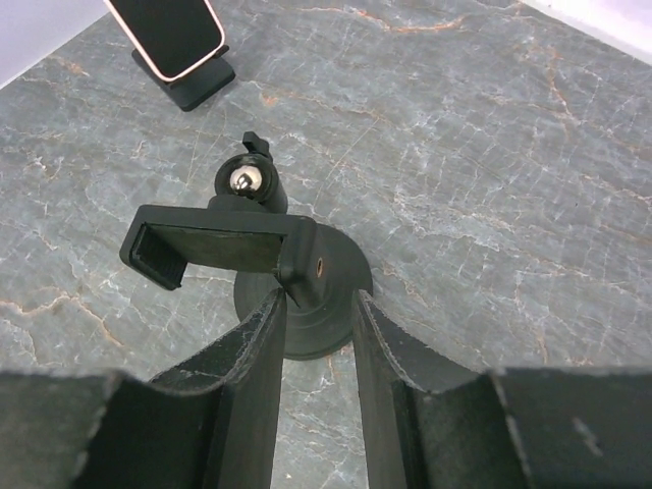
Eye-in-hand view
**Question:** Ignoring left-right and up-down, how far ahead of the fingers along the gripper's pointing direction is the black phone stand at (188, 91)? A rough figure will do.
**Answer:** about 31 cm

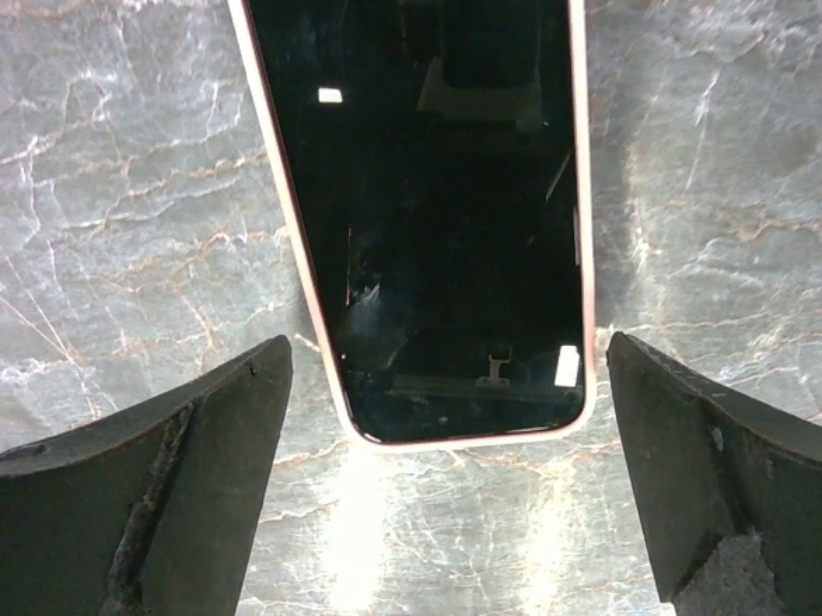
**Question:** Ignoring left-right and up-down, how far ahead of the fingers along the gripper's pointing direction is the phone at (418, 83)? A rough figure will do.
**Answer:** about 4 cm

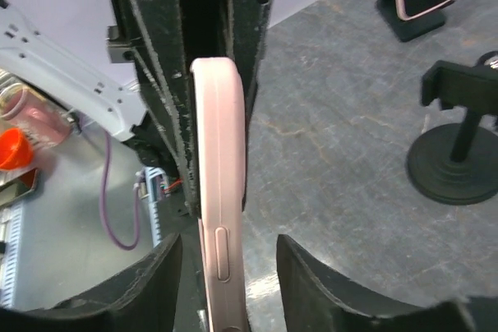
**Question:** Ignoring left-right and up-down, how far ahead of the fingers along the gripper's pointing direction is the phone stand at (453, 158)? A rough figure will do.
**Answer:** about 21 cm

